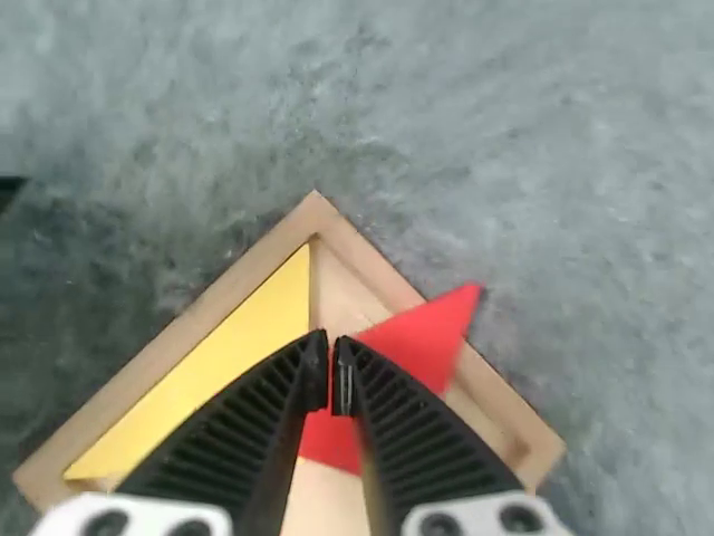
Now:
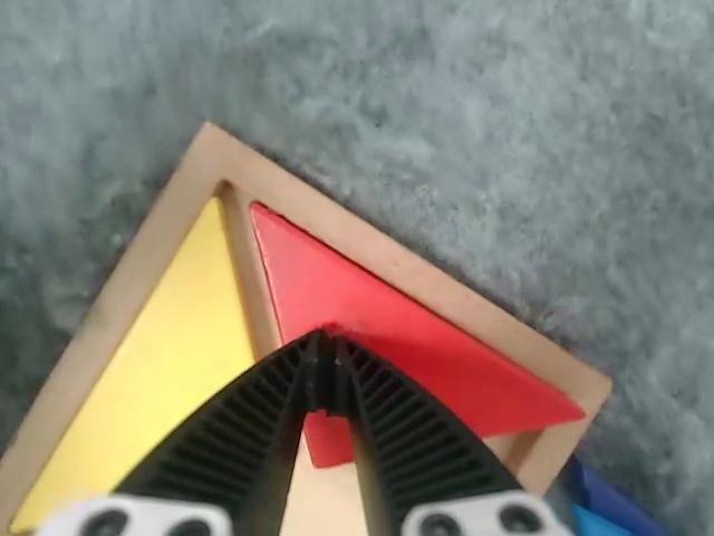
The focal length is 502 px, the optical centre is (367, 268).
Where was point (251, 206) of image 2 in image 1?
[332, 255]
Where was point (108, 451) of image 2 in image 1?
[168, 423]
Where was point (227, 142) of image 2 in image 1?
[327, 207]
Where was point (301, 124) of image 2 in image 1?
[374, 207]
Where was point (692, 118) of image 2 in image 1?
[631, 267]
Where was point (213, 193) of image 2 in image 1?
[307, 240]
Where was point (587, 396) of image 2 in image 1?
[545, 450]
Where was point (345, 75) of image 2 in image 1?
[410, 183]
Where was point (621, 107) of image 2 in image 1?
[587, 249]
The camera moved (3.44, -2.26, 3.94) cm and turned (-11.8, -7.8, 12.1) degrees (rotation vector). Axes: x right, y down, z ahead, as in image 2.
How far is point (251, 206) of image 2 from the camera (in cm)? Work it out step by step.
Same point in image 1: (332, 255)
Lens distortion: small
Without the rotation = (332, 255) rotated by (11.8, 7.8, -12.1) degrees = (387, 151)
Parallax in x = 387 - 251 = 136 px
Pixels from centre = 387 - 367 = 20 px
Depth = (focal length * move right - pixels from centre * move ahead) / parallax = (502 * 3.44 - 20 * 3.94) / 136 = (1726.88 - 78.8) / 136 = 1648.08 / 136 = 12.1 cm
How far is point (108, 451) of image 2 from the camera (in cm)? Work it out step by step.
Same point in image 1: (168, 423)
Lens distortion: small
Without the rotation = (168, 423) rotated by (11.8, 7.8, -12.1) degrees = (273, 340)
Parallax in x = 273 - 108 = 165 px
Pixels from centre = 273 - 367 = -94 px
Depth = (focal length * move right - pixels from centre * move ahead) / parallax = (502 * 3.44 - (-94) * 3.94) / 165 = (1726.88 - (-370.36)) / 165 = 2097.24 / 165 = 12.7 cm
